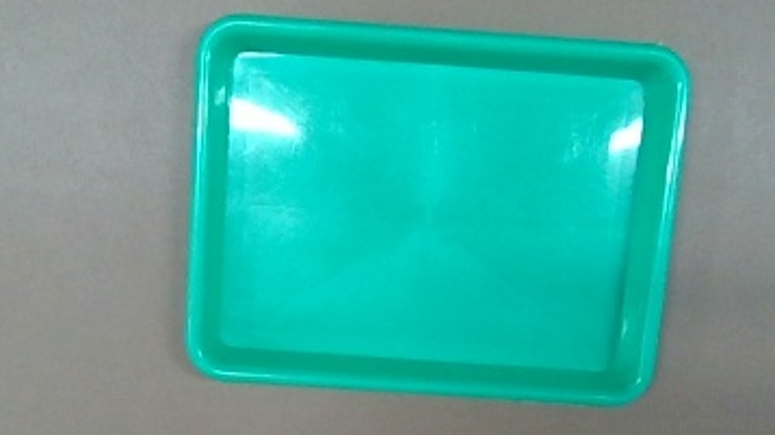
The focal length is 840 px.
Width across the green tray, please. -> 0.335 meters.
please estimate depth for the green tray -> 0.608 meters.
